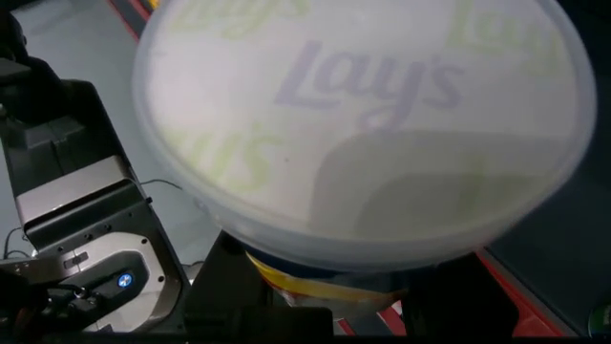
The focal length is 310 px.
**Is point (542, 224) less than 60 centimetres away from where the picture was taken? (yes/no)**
yes

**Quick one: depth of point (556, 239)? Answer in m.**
0.273 metres

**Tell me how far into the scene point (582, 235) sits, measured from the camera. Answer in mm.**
274 millimetres

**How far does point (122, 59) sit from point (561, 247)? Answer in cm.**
192.4 centimetres

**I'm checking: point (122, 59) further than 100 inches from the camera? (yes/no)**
no

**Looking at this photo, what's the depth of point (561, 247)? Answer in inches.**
10.6 inches

